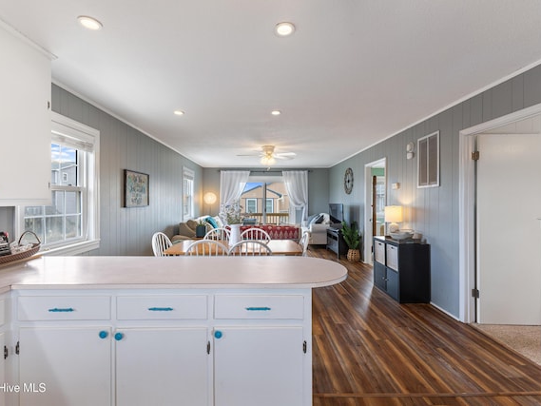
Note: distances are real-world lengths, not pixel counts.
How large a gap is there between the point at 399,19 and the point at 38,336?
261cm

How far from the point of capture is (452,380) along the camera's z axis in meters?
2.06

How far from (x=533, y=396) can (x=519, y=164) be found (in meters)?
2.13

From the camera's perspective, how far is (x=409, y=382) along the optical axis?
2.03 metres

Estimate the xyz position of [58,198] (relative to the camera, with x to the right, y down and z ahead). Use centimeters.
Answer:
(-209, -5, 270)

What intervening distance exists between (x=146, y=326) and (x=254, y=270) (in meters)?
0.64

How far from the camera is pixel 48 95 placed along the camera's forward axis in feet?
6.43

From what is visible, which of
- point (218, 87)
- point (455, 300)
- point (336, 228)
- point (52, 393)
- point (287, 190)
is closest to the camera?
point (52, 393)

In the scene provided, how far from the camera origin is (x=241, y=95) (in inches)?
111

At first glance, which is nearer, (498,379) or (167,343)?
(167,343)

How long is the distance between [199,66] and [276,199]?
7041mm

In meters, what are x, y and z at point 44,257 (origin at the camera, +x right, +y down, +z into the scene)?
(-1.69, 0.40, 2.05)

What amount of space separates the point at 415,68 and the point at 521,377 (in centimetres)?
247

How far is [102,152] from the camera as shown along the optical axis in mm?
3163

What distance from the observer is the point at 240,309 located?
143 centimetres

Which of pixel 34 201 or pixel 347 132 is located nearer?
pixel 34 201

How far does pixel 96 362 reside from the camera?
4.59 feet

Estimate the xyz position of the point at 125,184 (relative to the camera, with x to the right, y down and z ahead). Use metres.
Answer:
(-1.91, -0.24, 3.63)

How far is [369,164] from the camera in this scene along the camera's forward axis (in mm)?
5582

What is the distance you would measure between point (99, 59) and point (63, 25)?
1.34 ft

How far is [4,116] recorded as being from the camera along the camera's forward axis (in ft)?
5.41

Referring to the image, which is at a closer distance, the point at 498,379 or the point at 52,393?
the point at 52,393

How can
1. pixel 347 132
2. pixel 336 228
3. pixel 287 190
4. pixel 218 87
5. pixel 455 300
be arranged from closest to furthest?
pixel 218 87 → pixel 455 300 → pixel 347 132 → pixel 336 228 → pixel 287 190
